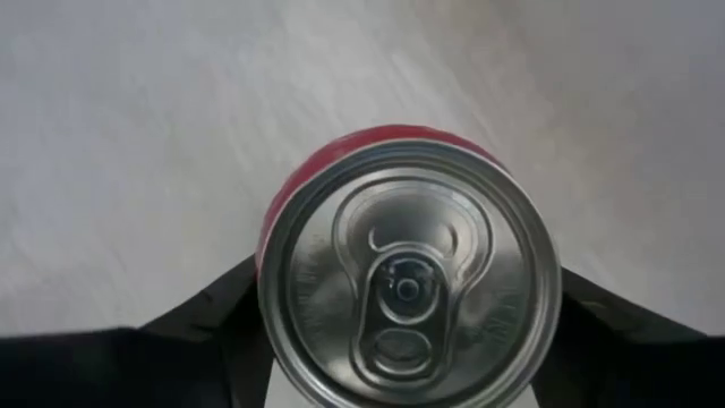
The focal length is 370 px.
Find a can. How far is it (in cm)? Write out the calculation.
Position in the image: (409, 271)
Endpoints: (257, 265), (559, 265)
Apparent size = 559 - 257 = 302 px
Real size ~ 6.3 cm
Distance from the camera = focal length * real size / apparent size = 370 * 6.3 / 302 = 7.7 cm
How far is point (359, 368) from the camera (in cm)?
8.0
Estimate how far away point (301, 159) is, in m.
0.193
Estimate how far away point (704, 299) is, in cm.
19.7
